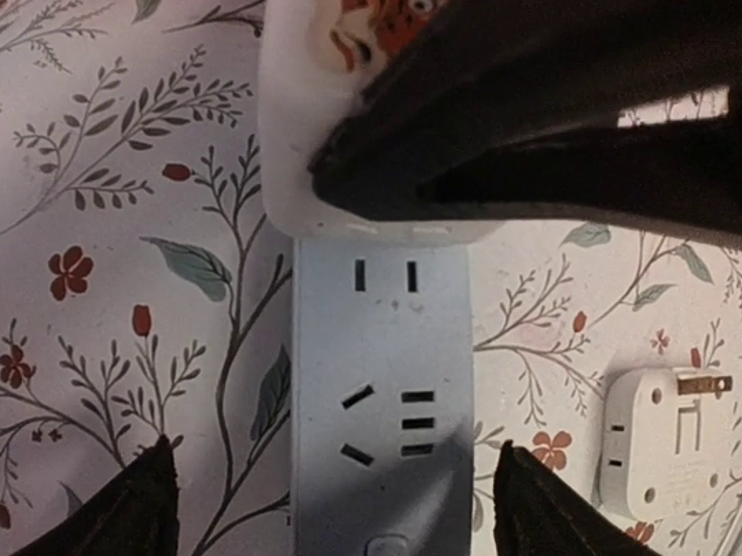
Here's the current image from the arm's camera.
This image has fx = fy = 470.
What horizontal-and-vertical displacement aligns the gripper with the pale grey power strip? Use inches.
Right: 0.4 inches / up: 0.4 inches
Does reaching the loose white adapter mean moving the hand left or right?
Right
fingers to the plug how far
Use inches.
3.2 inches
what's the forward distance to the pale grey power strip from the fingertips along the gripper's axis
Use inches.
0.6 inches
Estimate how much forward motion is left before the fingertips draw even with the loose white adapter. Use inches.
0.8 inches
